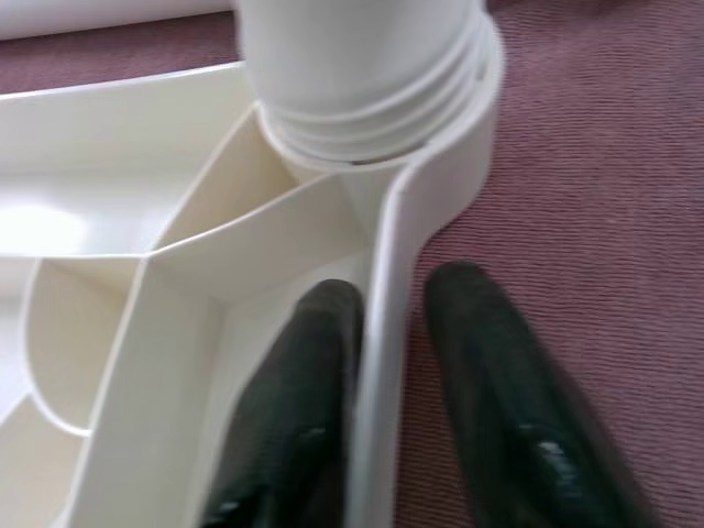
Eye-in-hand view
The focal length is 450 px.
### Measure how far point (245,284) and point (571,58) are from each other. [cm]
About 11 centimeters.

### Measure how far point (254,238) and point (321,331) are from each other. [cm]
About 5 centimeters.

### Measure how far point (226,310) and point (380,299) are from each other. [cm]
About 6 centimeters.

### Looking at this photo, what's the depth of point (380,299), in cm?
About 8 centimeters.

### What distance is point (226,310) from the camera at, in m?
About 0.13 meters.

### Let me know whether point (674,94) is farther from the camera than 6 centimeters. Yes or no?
Yes.

